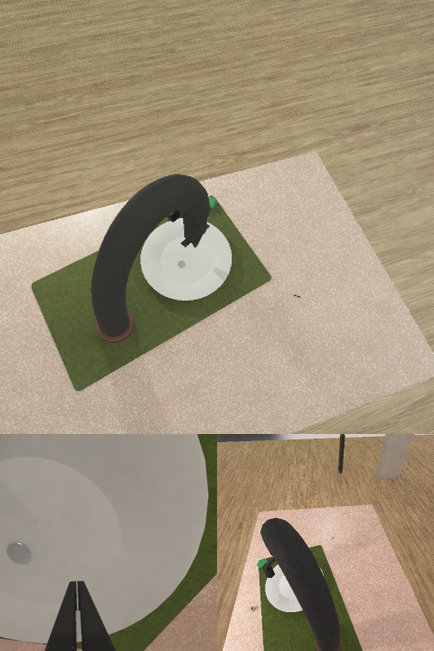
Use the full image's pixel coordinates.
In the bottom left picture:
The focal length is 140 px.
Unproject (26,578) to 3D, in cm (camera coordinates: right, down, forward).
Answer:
(-8.0, 3.5, 12.3)

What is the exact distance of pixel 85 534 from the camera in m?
0.11

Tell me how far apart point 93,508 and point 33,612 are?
0.431 feet

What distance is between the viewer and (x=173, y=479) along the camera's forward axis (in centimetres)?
9.6

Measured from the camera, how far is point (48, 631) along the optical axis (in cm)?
14.9

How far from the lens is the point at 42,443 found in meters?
0.08

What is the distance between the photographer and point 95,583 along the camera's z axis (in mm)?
140

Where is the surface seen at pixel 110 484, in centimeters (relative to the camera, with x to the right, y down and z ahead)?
(0.0, -3.8, 9.8)

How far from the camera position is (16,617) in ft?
0.45

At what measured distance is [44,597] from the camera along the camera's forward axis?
13.8 centimetres

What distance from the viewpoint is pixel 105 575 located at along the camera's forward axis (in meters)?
0.14

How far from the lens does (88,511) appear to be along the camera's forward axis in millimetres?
106

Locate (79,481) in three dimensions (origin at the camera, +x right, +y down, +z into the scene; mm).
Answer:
(-21, -41, 95)
